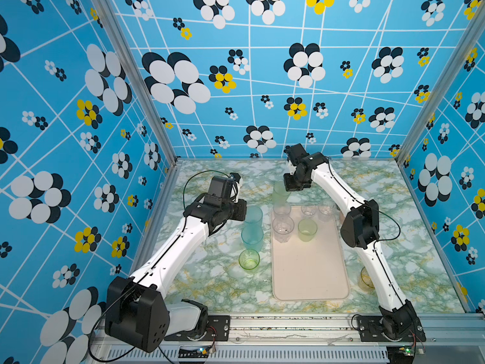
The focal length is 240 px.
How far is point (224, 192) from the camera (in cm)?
64.9
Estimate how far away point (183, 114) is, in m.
1.072
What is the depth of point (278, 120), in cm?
110.9
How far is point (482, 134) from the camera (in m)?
0.782
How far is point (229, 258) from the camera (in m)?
0.906
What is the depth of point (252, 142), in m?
1.195
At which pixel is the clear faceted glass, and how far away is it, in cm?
(326, 208), 100.9 cm
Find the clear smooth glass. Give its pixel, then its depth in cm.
(282, 226), 95.7 cm
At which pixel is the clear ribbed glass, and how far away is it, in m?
(308, 210), 1.009 m
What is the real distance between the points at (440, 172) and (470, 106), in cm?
26.9
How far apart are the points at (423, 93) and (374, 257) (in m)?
0.744
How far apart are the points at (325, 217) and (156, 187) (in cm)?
79.9
